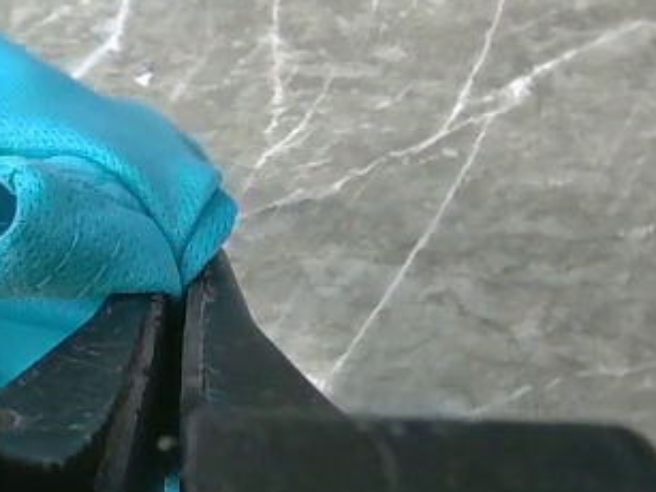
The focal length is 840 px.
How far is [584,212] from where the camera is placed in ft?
1.524

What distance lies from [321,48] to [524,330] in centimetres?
20.8

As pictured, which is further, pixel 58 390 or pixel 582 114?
pixel 582 114

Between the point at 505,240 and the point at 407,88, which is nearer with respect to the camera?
the point at 505,240

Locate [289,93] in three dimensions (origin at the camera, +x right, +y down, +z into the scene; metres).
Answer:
(-0.024, -0.094, 0.515)

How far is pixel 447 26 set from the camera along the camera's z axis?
514mm

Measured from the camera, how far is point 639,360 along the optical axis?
1.433 ft

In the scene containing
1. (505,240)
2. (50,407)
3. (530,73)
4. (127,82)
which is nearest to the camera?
(50,407)

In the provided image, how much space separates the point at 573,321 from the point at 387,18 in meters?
0.212

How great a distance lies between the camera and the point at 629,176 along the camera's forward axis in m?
0.467

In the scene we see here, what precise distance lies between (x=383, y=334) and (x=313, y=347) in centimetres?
3.8

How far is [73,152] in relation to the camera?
12.9cm

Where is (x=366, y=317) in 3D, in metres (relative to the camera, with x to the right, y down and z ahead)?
(0.019, 0.037, 0.463)

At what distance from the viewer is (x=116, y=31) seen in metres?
0.552

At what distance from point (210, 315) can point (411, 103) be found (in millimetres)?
409

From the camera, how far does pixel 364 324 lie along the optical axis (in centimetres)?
46.2

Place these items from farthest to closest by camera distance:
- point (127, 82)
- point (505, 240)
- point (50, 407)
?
point (127, 82) → point (505, 240) → point (50, 407)

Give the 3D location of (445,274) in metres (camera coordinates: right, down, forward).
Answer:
(0.061, 0.014, 0.464)

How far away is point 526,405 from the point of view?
437mm

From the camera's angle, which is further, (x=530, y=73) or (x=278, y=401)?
(x=530, y=73)

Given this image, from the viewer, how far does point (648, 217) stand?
0.459 meters

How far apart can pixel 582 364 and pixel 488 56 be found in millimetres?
182

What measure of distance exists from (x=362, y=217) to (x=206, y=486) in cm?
45.0
